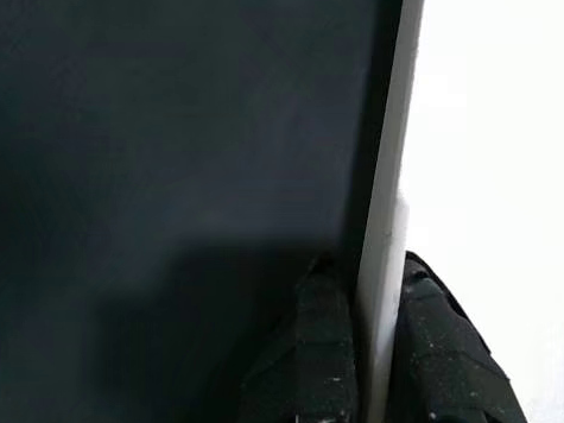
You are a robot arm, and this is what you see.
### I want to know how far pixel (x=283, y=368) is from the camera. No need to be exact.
The depth is 7 cm.

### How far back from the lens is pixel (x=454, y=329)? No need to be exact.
Looks like 7 cm.

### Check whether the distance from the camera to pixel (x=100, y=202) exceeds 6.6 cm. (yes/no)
yes

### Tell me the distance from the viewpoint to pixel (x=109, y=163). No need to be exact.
Looks like 12 cm.

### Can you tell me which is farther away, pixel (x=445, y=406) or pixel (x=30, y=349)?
I think pixel (x=30, y=349).

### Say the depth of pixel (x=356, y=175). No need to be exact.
It's about 12 cm away.

